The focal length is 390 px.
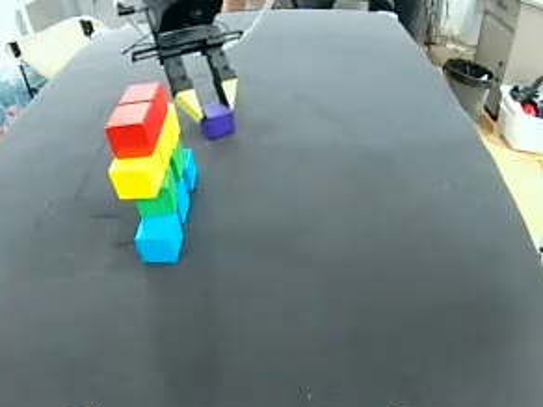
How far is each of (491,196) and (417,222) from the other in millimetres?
106

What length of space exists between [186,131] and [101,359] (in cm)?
29.2

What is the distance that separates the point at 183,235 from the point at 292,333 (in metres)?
0.14

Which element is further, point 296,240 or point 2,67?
point 2,67

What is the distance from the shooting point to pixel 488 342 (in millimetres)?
253

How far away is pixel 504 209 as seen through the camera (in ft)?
1.16

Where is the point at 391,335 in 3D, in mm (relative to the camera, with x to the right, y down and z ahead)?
(89, 93, 264)

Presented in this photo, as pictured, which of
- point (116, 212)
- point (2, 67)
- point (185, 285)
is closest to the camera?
point (185, 285)

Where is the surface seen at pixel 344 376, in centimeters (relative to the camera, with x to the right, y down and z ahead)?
(5.2, 11.5, 24.3)

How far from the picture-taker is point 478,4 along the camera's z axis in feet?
6.87

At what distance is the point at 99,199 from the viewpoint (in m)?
0.38

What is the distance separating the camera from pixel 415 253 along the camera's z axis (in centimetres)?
31.7

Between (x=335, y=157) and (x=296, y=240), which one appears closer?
(x=296, y=240)

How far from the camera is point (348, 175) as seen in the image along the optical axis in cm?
39.0

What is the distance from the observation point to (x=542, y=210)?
146.1 cm

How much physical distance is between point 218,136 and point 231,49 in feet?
0.92

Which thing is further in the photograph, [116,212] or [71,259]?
[116,212]

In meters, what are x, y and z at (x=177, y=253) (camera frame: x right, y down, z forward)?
(-0.077, 0.041, 0.315)

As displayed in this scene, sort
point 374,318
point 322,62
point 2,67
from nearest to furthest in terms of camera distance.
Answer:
point 374,318, point 322,62, point 2,67

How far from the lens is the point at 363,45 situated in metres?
0.65

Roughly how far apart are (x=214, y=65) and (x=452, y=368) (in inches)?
15.54

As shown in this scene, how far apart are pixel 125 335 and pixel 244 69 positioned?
44.1 centimetres

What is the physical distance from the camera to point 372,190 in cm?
37.3
